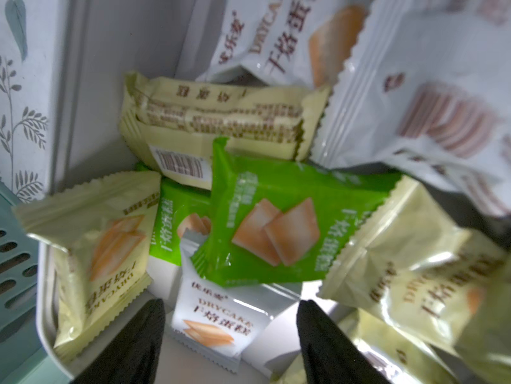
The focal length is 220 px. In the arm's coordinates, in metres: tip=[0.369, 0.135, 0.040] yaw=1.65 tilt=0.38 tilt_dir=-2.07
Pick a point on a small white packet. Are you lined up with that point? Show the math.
Small white packet: at (217, 319)
Going straight down, the gripper lands at: (234, 310)
Gap right in the image ~ -0.010 m
Gap up in the image ~ -0.010 m
Image right, in the arm's axes = (cos(yaw), sin(yaw)) = (cos(1.65), sin(1.65)) = (-0.079, 0.997)
Image up, in the arm's axes = (-sin(yaw), cos(yaw)) = (-0.997, -0.079)
Move = gap right * image right + gap up * image up = -0.010 * (-0.079, 0.997) + (-0.010) * (-0.997, -0.079) = (0.011, -0.009) m
Target = tip + move = (0.369, 0.135) + (0.011, -0.009) = (0.380, 0.126) m
Distance to move = sqrt(0.011**2 + (-0.009)**2) = 0.014 m
Lined up (within 0.02 m)? 0.014 < 0.02, so yes
